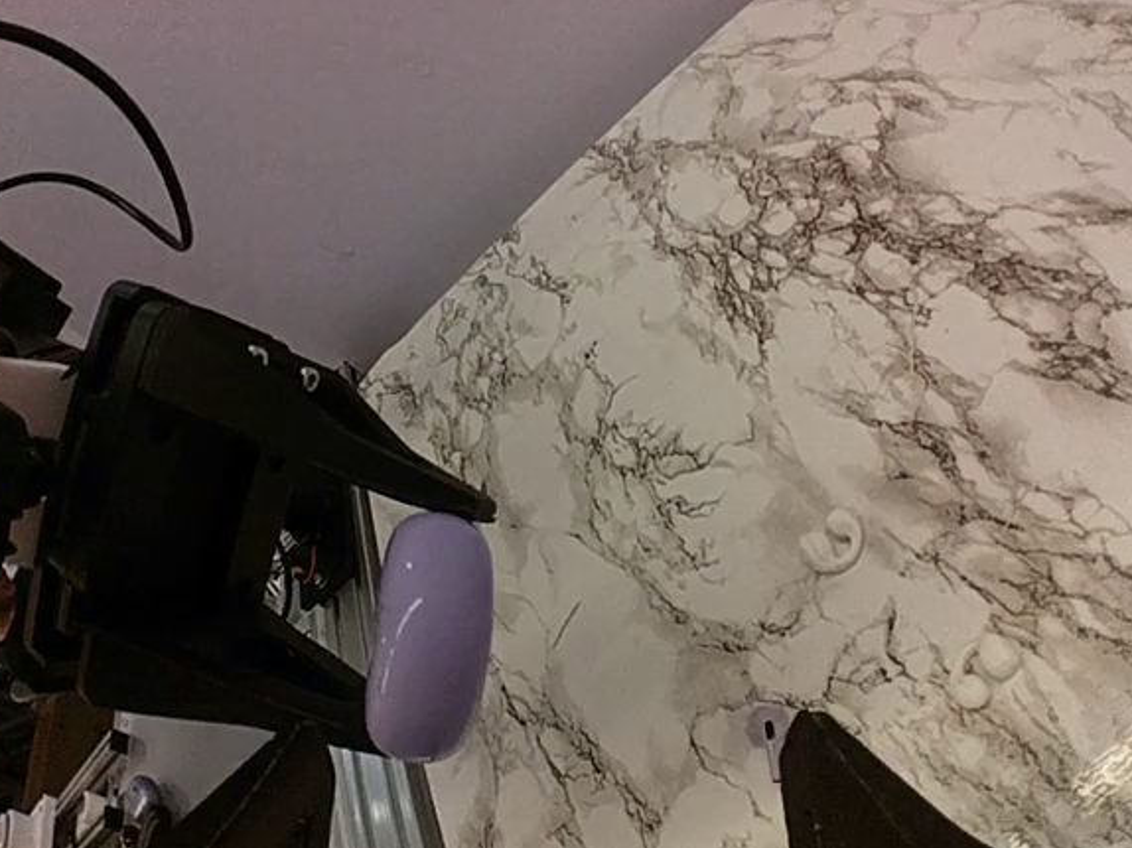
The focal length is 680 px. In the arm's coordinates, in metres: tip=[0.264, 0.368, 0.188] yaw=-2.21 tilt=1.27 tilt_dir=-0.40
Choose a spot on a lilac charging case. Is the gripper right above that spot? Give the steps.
Lilac charging case: pixel (426, 675)
Going straight down, the gripper lands at: (863, 820)
Error right in the picture ≈ -0.019 m
Error up in the picture ≈ 0.015 m
Picture right, in the arm's axes = (cos(yaw), sin(yaw)) = (cos(-2.21), sin(-2.21)) = (-0.597, -0.803)
Picture up, in the arm's axes = (-sin(yaw), cos(yaw)) = (0.803, -0.597)
Move = error right * picture right + error up * picture up = -0.019 * (-0.597, -0.803) + 0.015 * (0.803, -0.597) = (0.023, 0.006) m
Goal = tip + move = (0.264, 0.368) + (0.023, 0.006) = (0.287, 0.374) m
Distance to move = sqrt(0.023^2 + 0.006^2) = 0.024 m
Lined up (within 0.02 m)? 0.024 >= 0.02, so no
